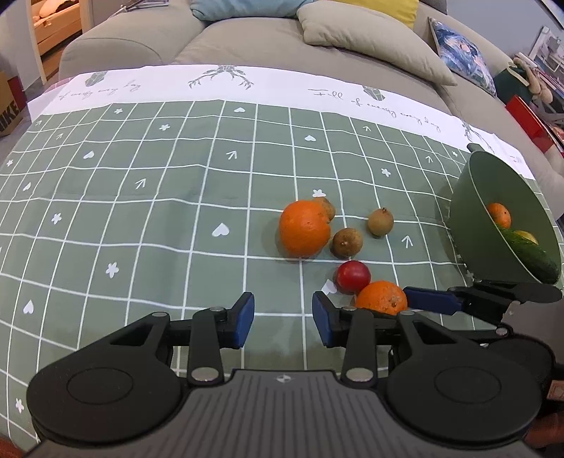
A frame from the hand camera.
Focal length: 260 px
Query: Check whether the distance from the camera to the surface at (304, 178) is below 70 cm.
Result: Yep
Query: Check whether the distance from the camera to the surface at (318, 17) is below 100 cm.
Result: Yep
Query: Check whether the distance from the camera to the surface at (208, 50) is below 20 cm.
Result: Nope
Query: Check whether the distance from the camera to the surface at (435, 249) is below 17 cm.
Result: Nope
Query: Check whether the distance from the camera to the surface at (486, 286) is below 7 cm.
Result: Nope
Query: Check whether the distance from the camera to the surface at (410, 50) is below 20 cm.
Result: Nope
